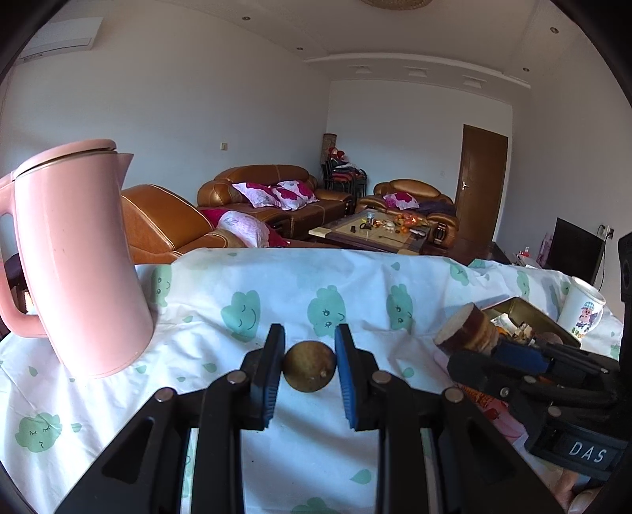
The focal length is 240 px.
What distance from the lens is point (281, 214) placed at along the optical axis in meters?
2.152

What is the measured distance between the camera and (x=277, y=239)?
1467 millimetres

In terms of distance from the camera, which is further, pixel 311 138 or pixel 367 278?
pixel 311 138

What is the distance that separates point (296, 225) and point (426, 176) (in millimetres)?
2857

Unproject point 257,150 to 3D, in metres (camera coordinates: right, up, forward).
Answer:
(-0.681, 1.586, 2.873)

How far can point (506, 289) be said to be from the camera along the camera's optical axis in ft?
0.974

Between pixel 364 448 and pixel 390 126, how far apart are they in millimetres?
4669

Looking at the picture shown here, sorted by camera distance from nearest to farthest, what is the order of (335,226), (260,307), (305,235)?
(260,307), (335,226), (305,235)

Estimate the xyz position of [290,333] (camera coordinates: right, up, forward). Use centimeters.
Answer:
(-1.9, -6.9, 25.6)

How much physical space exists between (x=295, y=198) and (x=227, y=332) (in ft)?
8.532

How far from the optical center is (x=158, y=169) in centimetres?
181.3

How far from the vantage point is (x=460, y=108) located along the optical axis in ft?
9.546

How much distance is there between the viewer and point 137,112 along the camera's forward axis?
54.06 inches

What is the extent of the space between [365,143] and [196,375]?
15.239ft

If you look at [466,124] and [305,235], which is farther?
[466,124]

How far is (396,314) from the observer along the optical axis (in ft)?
0.900

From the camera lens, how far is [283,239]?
5.160 feet
